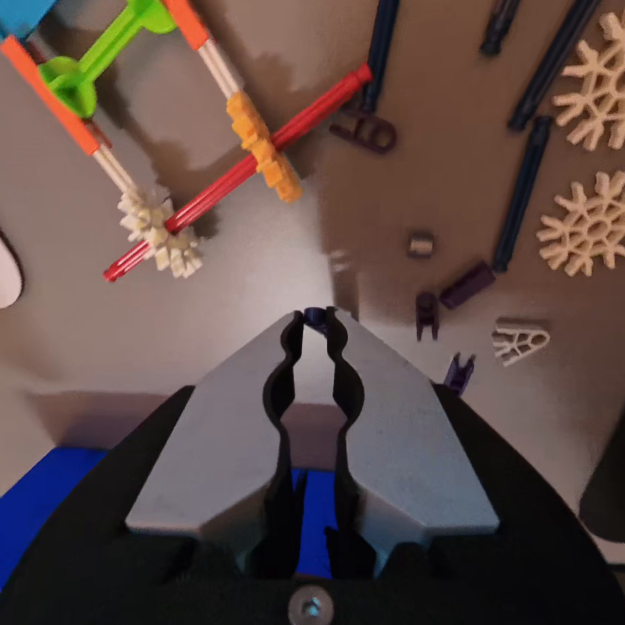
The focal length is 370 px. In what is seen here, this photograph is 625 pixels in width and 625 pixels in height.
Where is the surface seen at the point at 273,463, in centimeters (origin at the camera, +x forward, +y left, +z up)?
(7.1, 0.8, -3.1)

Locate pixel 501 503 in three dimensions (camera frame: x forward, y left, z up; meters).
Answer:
(0.063, -0.034, -0.035)

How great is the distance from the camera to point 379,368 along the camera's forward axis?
99mm

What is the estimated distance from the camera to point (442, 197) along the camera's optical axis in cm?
15.3

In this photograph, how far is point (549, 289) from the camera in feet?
0.54

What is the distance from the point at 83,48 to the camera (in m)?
0.15

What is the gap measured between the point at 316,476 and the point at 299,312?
0.16 metres

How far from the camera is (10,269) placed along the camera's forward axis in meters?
0.20

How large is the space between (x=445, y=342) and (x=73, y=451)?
0.28 m

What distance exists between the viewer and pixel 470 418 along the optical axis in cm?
8.2

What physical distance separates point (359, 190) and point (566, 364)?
0.13 m

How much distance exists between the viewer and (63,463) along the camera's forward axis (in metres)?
0.27

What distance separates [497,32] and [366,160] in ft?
0.17

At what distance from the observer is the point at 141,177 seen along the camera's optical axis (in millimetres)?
167

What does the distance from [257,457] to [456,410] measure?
0.05 m

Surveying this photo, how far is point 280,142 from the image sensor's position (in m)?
0.14

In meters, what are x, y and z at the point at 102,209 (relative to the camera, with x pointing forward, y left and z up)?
(0.177, 0.095, 0.045)

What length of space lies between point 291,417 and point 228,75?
6.88 inches
